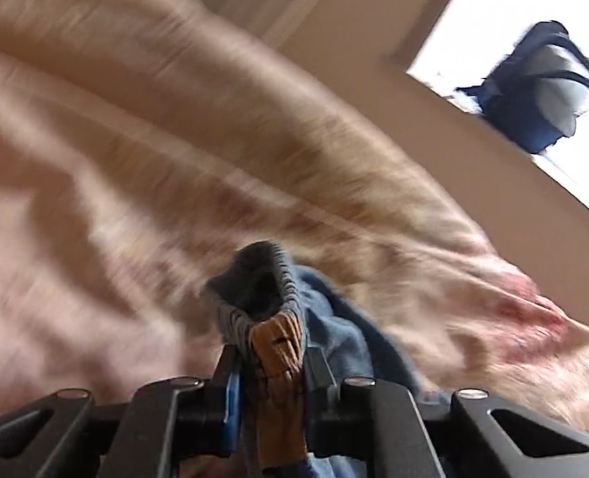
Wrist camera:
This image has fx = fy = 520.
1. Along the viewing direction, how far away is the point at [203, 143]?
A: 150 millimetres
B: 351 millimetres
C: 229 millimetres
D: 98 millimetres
B: 351 millimetres
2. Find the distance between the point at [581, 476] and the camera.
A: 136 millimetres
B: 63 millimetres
B: 63 millimetres
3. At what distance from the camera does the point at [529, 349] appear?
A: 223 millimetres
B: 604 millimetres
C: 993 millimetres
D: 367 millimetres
D: 367 millimetres
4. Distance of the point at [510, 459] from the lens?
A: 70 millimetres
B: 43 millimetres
A: 70 millimetres
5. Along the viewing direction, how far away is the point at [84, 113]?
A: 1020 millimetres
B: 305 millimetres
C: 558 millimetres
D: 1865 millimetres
B: 305 millimetres
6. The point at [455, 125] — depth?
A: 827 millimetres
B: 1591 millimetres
B: 1591 millimetres
